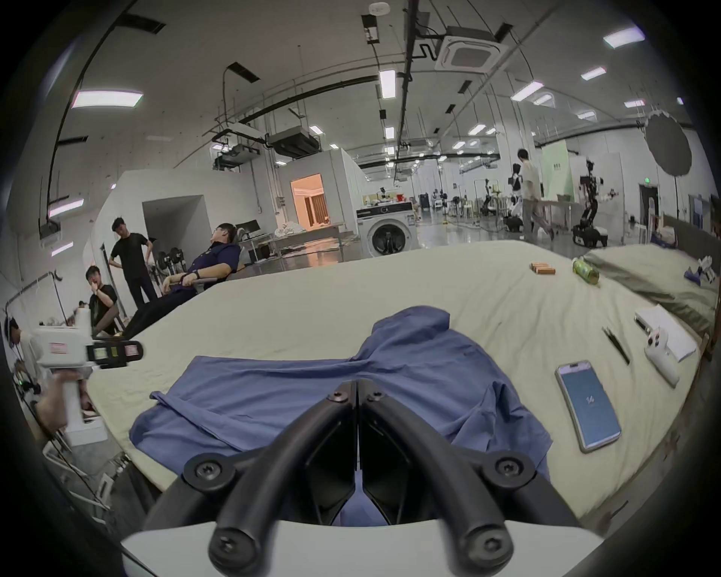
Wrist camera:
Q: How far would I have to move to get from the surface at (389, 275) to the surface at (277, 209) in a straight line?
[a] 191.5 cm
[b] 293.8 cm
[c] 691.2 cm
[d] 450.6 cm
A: c
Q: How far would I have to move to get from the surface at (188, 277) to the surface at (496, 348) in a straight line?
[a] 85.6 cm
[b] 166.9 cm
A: b
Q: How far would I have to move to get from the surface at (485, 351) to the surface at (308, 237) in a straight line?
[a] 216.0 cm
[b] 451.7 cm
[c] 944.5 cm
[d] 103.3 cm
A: a
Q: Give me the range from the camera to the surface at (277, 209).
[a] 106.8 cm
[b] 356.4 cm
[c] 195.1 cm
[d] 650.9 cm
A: d
